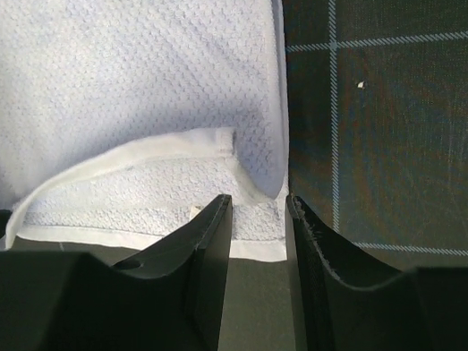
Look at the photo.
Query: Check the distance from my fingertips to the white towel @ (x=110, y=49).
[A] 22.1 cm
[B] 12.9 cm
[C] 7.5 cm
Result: B
